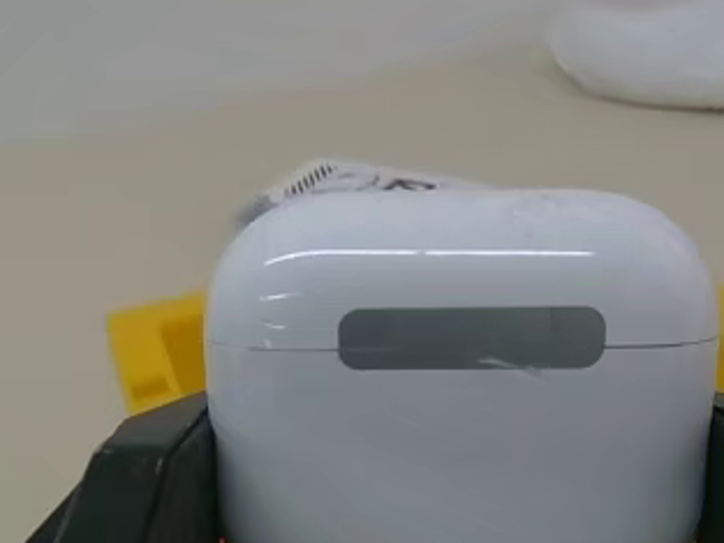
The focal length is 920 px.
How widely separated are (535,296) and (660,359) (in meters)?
0.01

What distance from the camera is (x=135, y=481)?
7.6 centimetres

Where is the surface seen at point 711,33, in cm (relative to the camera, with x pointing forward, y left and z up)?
(44.6, -16.8, 11.4)

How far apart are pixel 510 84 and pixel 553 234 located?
454 mm

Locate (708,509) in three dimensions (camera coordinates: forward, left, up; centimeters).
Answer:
(8.9, -3.5, -2.4)

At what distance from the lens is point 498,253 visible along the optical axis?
8.4cm

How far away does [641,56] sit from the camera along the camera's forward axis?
18.18 inches

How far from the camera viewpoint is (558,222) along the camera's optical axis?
0.281 feet

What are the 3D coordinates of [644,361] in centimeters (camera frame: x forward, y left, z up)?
(8.3, -2.6, -0.8)

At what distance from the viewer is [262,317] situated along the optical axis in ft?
0.27

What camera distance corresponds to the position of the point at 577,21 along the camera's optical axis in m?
0.50

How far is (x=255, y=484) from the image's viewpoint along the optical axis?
0.09 m

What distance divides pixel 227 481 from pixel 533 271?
3.6 centimetres

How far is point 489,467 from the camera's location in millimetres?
84

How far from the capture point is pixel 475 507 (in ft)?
0.28

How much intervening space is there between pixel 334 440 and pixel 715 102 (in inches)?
16.14

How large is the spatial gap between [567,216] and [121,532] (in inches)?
1.93
